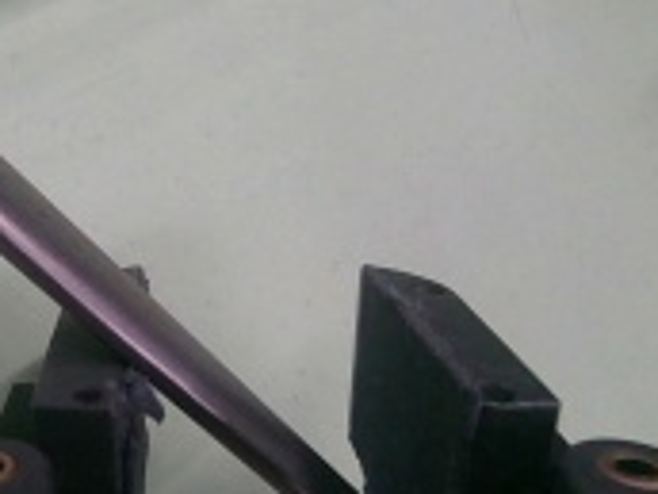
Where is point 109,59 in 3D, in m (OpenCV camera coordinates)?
(-0.035, -0.030, 0.132)

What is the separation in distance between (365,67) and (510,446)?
0.386 feet

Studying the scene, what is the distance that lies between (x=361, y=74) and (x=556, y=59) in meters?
0.08

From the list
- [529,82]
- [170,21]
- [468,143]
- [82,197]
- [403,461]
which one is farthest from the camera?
[529,82]

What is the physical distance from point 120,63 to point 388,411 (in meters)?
0.08

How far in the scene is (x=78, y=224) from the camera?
4.53 inches

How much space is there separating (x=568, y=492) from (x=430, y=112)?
126 millimetres

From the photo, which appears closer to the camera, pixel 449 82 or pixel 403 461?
pixel 403 461

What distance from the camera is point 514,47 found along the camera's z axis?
0.23 m

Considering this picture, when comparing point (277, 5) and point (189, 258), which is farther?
point (277, 5)

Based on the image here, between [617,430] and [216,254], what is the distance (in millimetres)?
101

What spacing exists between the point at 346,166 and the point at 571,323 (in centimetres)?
6.4

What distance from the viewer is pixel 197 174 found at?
134 millimetres

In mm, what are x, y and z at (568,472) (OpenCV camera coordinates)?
(19, 19, 72)

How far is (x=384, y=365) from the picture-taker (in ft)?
0.30

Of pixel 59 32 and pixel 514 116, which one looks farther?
pixel 514 116

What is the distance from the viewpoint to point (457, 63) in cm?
20.3

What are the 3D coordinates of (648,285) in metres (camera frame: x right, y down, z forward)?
(0.075, 0.010, 0.218)

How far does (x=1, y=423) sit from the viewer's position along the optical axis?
8.8cm

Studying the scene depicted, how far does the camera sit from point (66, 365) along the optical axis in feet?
0.24

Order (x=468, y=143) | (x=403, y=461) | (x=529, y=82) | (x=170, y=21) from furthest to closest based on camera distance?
(x=529, y=82) → (x=468, y=143) → (x=170, y=21) → (x=403, y=461)

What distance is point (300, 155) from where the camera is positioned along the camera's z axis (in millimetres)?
153

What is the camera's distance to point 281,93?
15.7cm
